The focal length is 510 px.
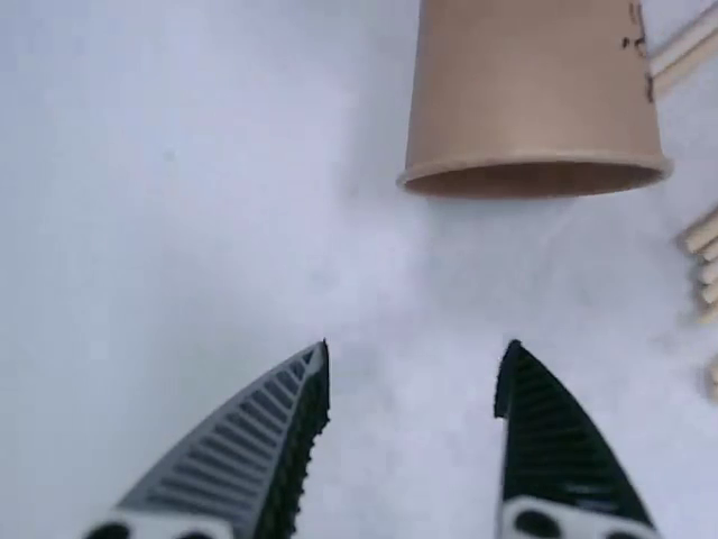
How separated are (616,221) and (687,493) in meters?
0.098

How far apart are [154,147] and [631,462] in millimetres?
234

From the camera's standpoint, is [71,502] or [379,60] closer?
[379,60]

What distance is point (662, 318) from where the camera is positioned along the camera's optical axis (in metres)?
0.173

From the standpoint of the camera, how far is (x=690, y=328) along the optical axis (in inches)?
6.70

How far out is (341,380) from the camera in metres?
0.218

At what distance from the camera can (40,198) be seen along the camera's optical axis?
0.262m

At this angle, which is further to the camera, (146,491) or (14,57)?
(14,57)

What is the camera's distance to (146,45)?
0.227 m

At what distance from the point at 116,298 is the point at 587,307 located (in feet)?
0.709

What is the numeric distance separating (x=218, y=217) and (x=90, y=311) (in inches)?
3.71

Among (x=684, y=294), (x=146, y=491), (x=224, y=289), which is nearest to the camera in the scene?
(x=146, y=491)

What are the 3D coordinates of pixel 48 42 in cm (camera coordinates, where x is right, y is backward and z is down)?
(-15.0, -24.4, -11.0)

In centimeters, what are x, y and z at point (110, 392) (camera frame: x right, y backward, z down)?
(-13.0, -26.6, 6.4)

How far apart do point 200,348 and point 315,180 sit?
3.93 inches

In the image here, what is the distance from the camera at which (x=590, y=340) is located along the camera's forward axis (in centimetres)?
18.2

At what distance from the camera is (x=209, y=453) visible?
9.1cm

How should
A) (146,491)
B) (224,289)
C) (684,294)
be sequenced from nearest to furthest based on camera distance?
1. (146,491)
2. (684,294)
3. (224,289)

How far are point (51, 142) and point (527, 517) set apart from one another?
27.2 centimetres

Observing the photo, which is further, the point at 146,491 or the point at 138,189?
the point at 138,189

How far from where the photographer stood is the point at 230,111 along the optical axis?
0.715 ft

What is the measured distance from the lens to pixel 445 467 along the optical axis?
20.7cm

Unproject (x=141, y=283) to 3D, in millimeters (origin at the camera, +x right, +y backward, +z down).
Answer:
(-106, -248, 6)
